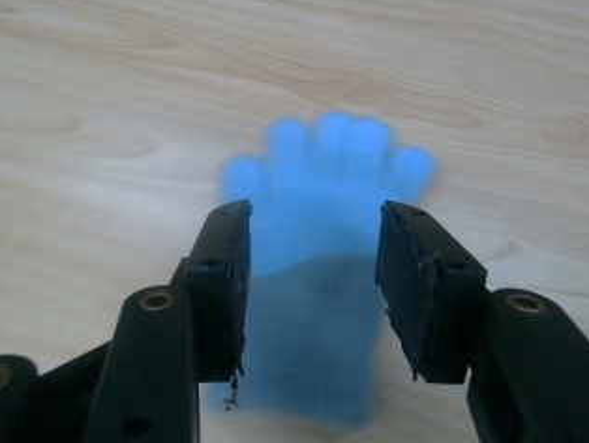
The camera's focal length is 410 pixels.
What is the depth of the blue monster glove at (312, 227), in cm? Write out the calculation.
Physical span ≈ 13.0 cm
Edges: (266, 409), (342, 113)
Apparent span = √((342 − 266)² + (409 − 113)²) = 306 px
Distance = focal length × physical span / apparent span = 410 × 13.0 / 306 = 17.4 cm
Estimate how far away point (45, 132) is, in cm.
20.1
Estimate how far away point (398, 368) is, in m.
0.152
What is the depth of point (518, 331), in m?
0.062
